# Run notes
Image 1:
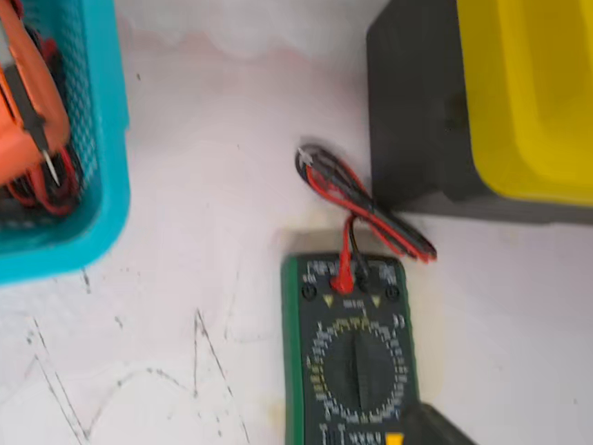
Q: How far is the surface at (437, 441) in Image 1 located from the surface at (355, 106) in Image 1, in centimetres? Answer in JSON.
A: {"answer_cm": 31.1}
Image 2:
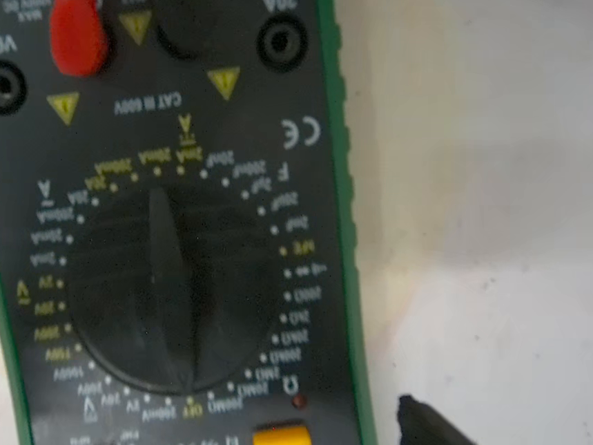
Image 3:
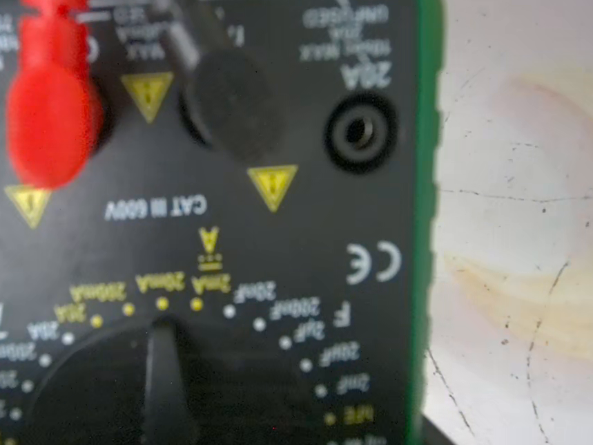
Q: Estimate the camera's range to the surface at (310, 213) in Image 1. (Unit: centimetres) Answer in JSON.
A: {"answer_cm": 35.5}
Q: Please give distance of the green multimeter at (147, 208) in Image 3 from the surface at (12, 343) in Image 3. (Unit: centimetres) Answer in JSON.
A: {"answer_cm": 2.6}
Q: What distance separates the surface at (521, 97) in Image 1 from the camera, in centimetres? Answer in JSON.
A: {"answer_cm": 22.2}
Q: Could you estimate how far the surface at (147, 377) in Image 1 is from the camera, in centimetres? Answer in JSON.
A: {"answer_cm": 29.8}
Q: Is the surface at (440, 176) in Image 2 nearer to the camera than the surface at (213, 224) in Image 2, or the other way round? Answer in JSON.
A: {"answer": "surface at (213, 224) in Image 2"}
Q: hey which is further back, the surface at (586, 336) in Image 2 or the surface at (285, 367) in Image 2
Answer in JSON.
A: {"answer": "surface at (586, 336) in Image 2"}
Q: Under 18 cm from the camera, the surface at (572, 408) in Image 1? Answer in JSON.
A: {"answer": false}
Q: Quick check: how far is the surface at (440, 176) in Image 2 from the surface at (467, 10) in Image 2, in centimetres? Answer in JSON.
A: {"answer_cm": 3.9}
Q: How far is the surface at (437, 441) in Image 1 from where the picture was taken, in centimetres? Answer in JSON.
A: {"answer_cm": 9.4}
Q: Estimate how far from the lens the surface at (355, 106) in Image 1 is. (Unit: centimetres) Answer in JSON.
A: {"answer_cm": 38.0}
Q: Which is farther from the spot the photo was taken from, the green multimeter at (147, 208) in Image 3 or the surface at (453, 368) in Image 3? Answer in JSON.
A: {"answer": "surface at (453, 368) in Image 3"}
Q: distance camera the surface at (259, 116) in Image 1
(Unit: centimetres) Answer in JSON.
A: {"answer_cm": 35.3}
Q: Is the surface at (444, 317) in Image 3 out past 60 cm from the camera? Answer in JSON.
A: {"answer": false}
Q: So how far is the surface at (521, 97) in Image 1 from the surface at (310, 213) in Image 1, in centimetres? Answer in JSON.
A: {"answer_cm": 16.3}
